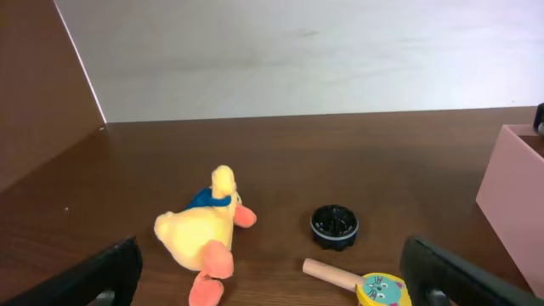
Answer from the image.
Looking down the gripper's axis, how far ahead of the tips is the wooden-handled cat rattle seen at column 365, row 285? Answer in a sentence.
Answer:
The gripper's remaining advance to be level with the wooden-handled cat rattle seen at column 365, row 285 is 9.6 cm.
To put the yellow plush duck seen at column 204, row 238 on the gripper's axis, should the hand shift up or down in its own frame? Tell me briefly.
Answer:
Shift down.
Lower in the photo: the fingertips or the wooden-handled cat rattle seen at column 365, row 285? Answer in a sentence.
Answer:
The wooden-handled cat rattle seen at column 365, row 285 is lower in the photo.
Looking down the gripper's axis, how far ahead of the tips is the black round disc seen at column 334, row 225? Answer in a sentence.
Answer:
The gripper's remaining advance to be level with the black round disc seen at column 334, row 225 is 16.7 cm.
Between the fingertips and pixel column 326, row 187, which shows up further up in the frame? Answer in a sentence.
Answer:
Pixel column 326, row 187 is further up in the frame.
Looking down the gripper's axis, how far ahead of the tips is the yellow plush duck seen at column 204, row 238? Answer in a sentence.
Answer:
The gripper's remaining advance to be level with the yellow plush duck seen at column 204, row 238 is 13.2 cm.
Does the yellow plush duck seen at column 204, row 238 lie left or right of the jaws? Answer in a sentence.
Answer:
Horizontally, the yellow plush duck seen at column 204, row 238 is offset from the gripper to the left.
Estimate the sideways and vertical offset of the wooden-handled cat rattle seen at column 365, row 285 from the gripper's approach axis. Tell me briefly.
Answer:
Go 8.2 cm right and 13.9 cm down.
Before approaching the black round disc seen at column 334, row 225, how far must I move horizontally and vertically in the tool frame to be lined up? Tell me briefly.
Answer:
The gripper should go 6.8 cm right and 13.2 cm down.
